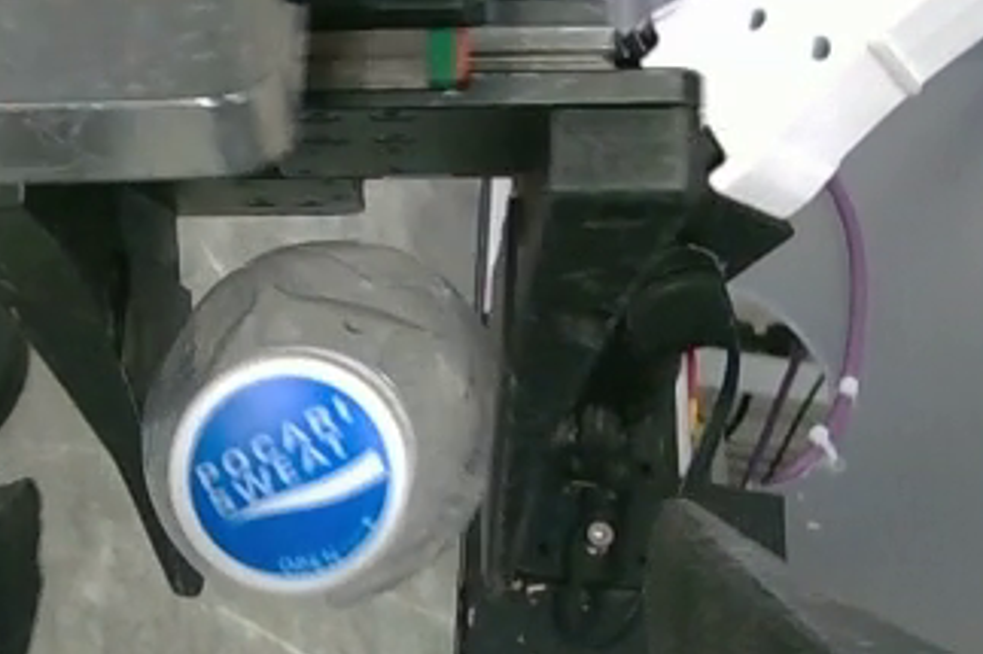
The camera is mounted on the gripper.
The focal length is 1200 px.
gripper advance needed to reach the bottle at [324, 396] = 0.7 centimeters.
the bottle at [324, 396] sideways correction = Left 0.2 centimeters.
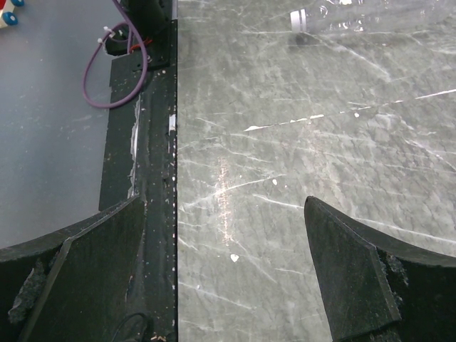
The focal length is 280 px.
gripper advance needed to reach the bottle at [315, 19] = 34.0 centimeters.
the bottle sideways correction = Right 12.1 centimeters.
